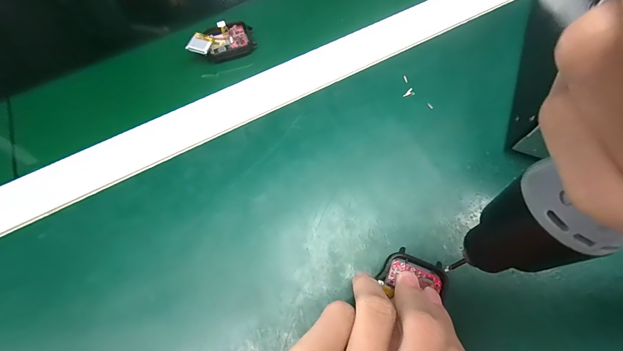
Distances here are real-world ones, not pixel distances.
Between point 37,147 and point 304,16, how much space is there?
684mm

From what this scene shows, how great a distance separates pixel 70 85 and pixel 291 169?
0.82 metres

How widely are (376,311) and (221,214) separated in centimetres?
13.2

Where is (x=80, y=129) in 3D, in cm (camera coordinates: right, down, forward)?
(-60.0, -11.9, 81.0)

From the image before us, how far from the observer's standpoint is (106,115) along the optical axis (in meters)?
0.86

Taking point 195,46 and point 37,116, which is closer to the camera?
point 195,46

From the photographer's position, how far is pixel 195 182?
23.3 cm

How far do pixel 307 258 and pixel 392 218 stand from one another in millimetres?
63

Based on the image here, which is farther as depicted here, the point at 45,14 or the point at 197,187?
the point at 45,14

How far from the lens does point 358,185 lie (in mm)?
223

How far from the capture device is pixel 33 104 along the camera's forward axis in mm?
703

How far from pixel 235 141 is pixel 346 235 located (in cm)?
11.2

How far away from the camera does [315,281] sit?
0.20 meters

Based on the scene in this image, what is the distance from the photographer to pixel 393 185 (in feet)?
0.72

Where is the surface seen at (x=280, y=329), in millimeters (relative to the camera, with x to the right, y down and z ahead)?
(-19, 93, 188)

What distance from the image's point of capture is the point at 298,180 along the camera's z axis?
0.23 m

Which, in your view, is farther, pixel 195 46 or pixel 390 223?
pixel 195 46

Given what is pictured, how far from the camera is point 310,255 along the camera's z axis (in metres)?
0.21

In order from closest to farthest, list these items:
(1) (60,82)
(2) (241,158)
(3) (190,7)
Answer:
(2) (241,158)
(1) (60,82)
(3) (190,7)

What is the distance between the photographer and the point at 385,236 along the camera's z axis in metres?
0.21

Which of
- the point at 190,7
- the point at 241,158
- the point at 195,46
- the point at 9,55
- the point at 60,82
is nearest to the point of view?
the point at 241,158

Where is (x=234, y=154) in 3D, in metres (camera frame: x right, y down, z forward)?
(-0.060, -0.016, 0.241)

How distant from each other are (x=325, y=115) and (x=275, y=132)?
4.3 centimetres
